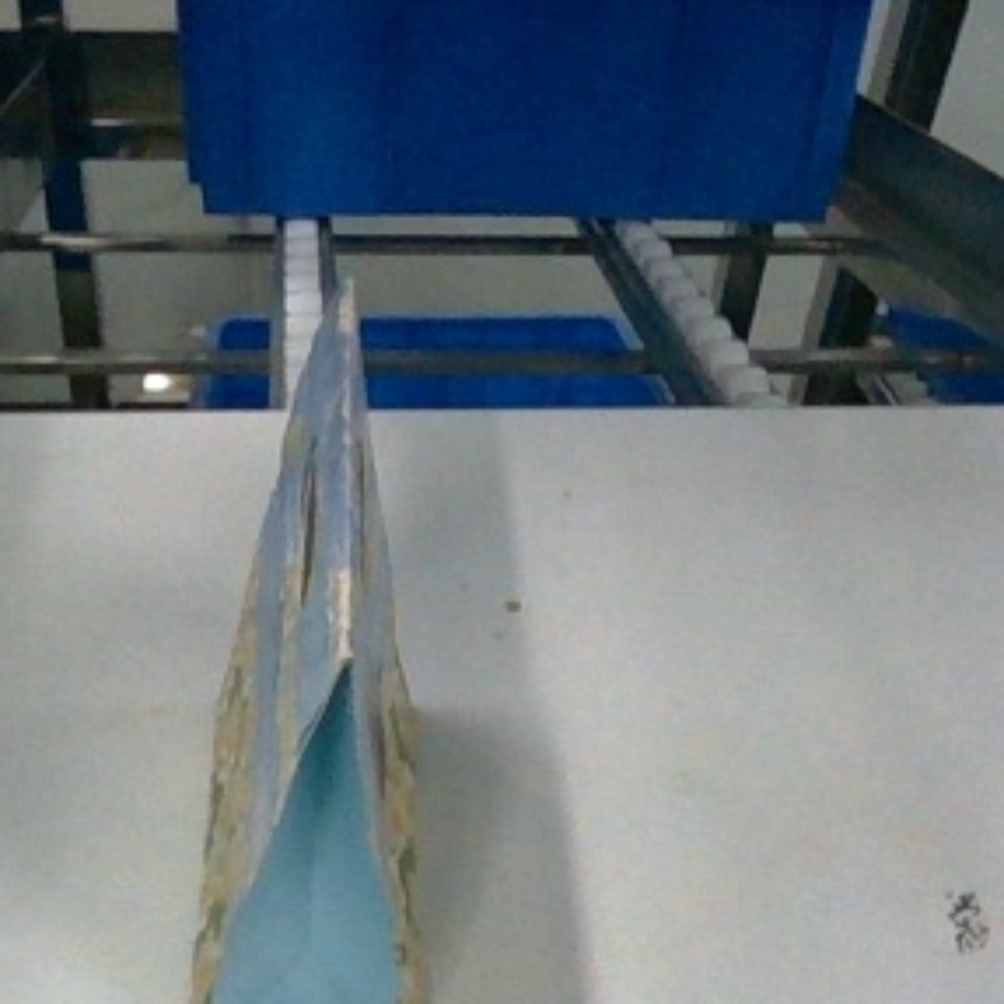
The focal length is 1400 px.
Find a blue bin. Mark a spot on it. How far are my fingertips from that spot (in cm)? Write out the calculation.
Where the fingertips would meet: at (522, 818), depth ≈ 10.1 cm
Blue bin: at (379, 61), depth ≈ 88.4 cm
Forward = object depth - fingertip depth = 88.4 - 10.1 = 78.3 cm
Right of the fingertips ≈ -2.0 cm
Down from the fingertips ≈ -30.2 cm
Straight-line distance = √(forward² + right² + down²) = √(78.3² + (-2.0)² + (-30.2)²) = 83.9 cm
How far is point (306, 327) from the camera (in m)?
0.771
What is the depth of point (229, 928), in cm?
29.5
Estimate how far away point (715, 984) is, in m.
0.357
